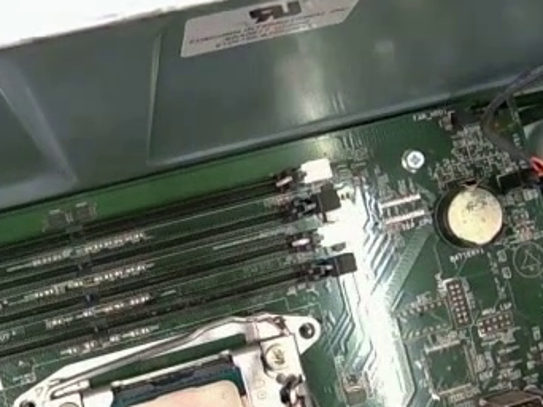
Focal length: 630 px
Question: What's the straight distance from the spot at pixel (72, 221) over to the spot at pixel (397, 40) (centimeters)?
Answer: approx 11cm

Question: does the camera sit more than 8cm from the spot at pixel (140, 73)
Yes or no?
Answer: Yes

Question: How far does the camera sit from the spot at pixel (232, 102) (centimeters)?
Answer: Depth: 15cm.

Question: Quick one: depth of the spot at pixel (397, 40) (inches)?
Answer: 5in.

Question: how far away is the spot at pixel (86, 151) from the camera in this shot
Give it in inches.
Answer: Estimated at 6in.

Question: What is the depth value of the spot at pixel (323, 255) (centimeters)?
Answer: That's 21cm.

